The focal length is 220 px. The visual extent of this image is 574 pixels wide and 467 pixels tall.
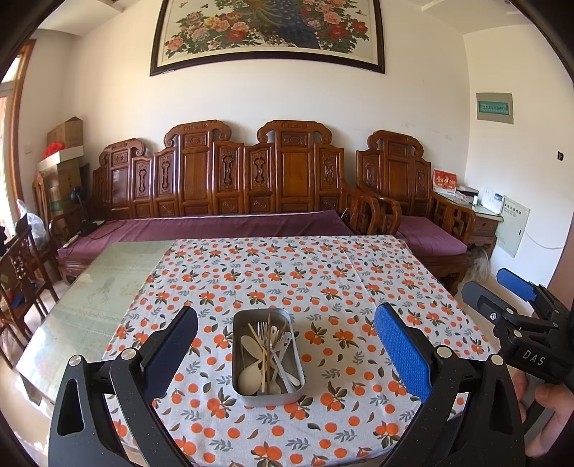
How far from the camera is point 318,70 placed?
4.027 feet

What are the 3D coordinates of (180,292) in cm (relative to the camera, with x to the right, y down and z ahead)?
(-31.2, 14.1, 58.6)

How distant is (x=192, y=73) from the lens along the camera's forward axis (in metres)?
1.154

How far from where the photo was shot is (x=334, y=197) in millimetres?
1530

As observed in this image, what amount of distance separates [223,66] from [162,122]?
0.621 metres

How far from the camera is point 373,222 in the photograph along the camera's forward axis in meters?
1.019

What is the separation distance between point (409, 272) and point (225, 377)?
66.8 cm

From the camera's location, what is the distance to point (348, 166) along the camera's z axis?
1.541m

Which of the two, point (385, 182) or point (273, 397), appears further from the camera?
point (385, 182)

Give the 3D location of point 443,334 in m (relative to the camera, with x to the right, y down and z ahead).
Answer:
(0.411, 0.235, 0.437)

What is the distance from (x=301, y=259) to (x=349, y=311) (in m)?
0.286

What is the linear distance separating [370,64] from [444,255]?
1472 mm

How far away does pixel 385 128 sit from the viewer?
1.433 metres

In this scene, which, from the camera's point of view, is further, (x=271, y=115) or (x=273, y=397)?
(x=271, y=115)

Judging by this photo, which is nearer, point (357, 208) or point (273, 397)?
point (273, 397)

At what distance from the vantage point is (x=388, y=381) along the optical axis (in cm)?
34.9

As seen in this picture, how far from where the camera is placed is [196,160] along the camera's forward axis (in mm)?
1401
